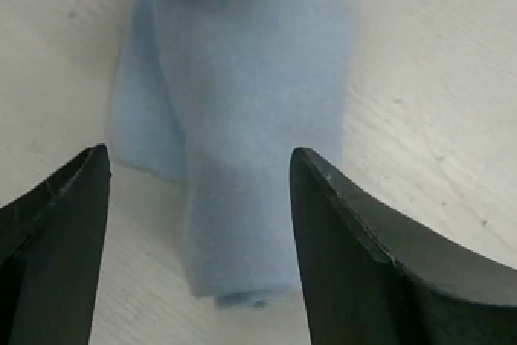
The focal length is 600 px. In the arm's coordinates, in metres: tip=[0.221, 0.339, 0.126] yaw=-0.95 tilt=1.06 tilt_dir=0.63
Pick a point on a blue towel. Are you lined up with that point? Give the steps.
Blue towel: at (231, 81)
Where the gripper would land, going straight down: (206, 176)
Offset right in the picture ≈ 0.009 m
Offset up in the picture ≈ 0.034 m
Picture right, in the arm's axes = (cos(yaw), sin(yaw)) = (cos(-0.95), sin(-0.95)) = (0.582, -0.813)
Picture up, in the arm's axes = (-sin(yaw), cos(yaw)) = (0.813, 0.582)
Move = offset right × picture right + offset up × picture up = 0.009 × (0.582, -0.813) + 0.034 × (0.813, 0.582) = (0.033, 0.012) m
New position = tip + move = (0.221, 0.339) + (0.033, 0.012) = (0.254, 0.351) m
Length of the move = √(0.033² + 0.012²) = 0.035 m
Lined up (within 0.02 m)? 0.035 ≥ 0.02, so no
